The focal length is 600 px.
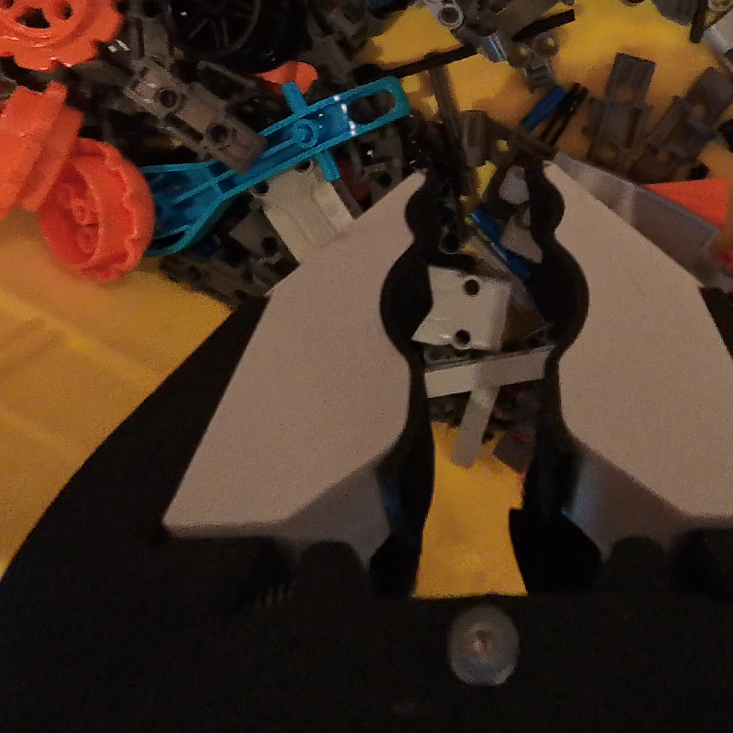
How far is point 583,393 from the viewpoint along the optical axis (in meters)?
0.076

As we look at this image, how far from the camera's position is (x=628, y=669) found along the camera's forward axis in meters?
0.052

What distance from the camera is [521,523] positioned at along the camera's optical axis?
0.196 m

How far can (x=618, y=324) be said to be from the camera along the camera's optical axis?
0.084m

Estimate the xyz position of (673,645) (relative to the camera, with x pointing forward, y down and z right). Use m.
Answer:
(0.052, 0.023, 0.026)

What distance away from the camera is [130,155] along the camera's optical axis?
7.45 inches

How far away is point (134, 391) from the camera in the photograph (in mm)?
180

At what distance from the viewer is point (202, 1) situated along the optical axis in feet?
0.484

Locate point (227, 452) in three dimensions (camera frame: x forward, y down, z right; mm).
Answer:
(80, 9, -15)

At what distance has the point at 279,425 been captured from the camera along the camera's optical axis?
0.081 metres

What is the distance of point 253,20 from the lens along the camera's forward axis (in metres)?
0.141
